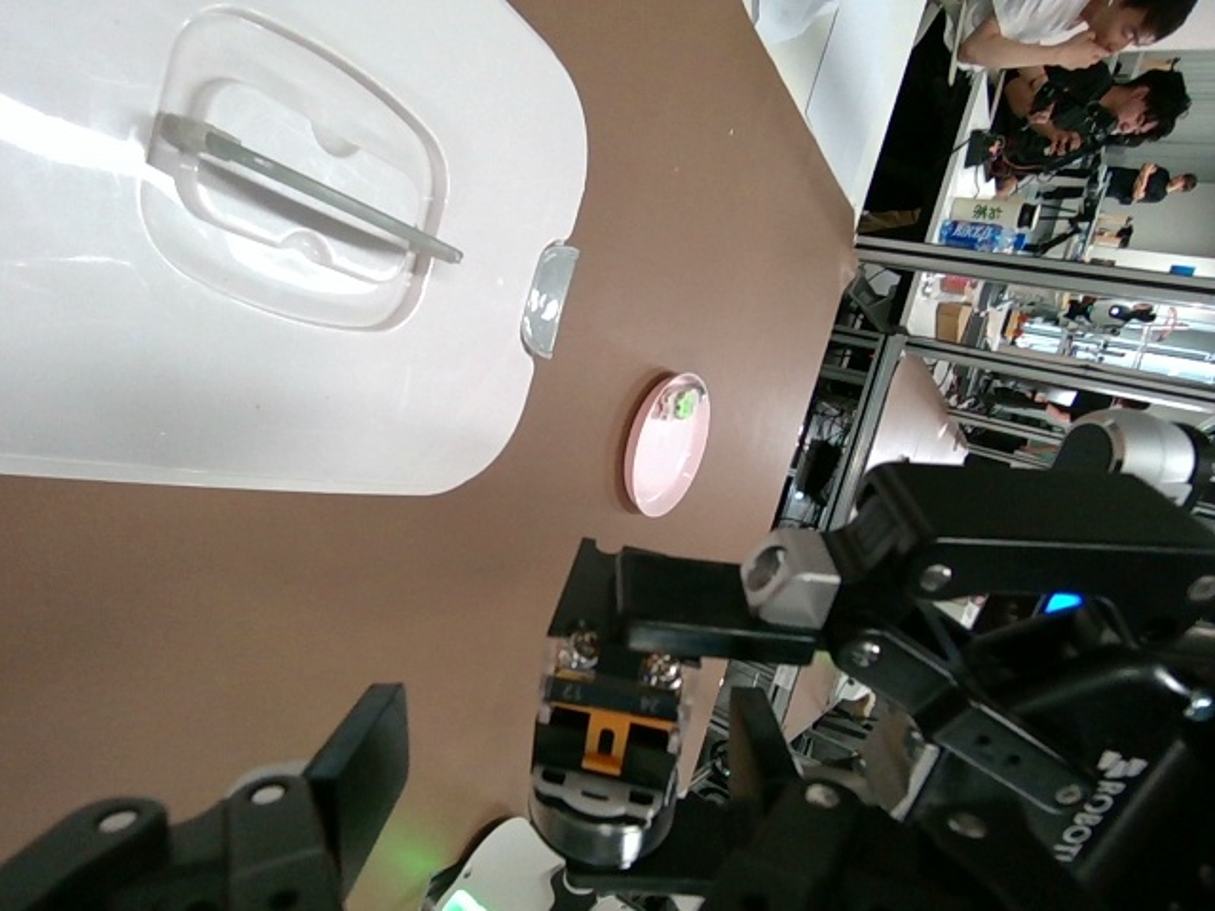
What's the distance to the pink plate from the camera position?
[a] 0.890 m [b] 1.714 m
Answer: a
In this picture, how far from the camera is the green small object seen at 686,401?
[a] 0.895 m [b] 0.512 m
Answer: a
